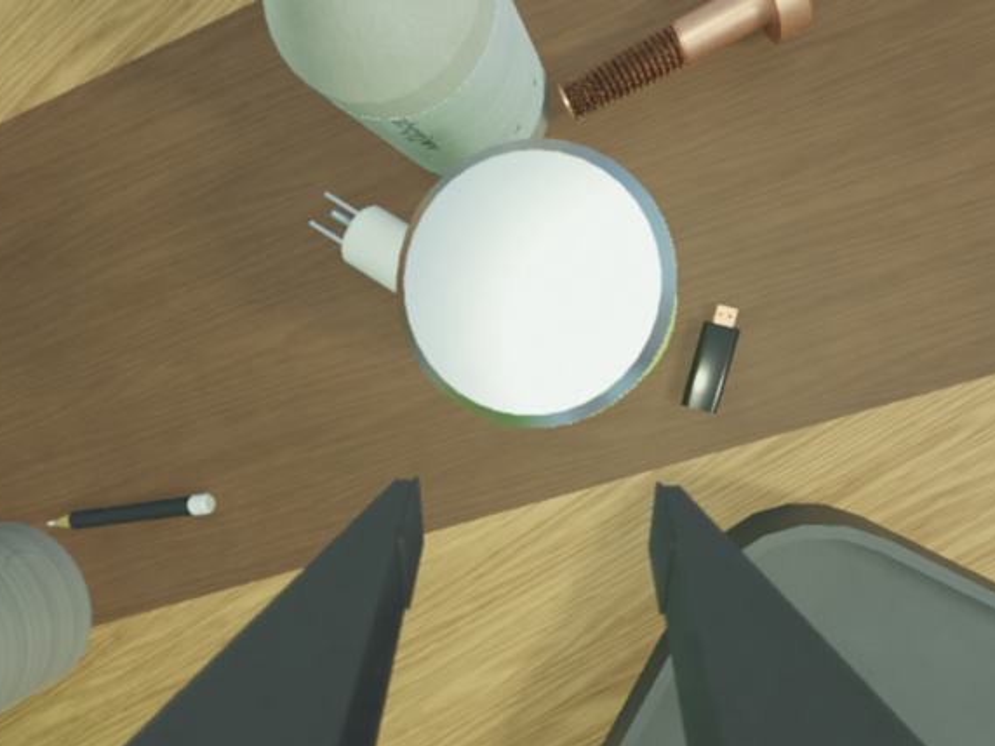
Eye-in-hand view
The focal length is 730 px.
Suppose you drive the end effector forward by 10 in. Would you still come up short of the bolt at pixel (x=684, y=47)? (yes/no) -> No
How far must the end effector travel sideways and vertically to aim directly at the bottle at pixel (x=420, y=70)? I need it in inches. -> Left: 1.3 in, up: 1.9 in
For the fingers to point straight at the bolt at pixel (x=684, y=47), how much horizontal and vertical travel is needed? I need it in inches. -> Right: 1.9 in, up: 1.9 in
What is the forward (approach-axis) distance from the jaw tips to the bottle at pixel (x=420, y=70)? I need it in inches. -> About 4.7 in
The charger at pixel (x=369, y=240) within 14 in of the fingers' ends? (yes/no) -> Yes
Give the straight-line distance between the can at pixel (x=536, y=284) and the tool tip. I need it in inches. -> About 3.4 in
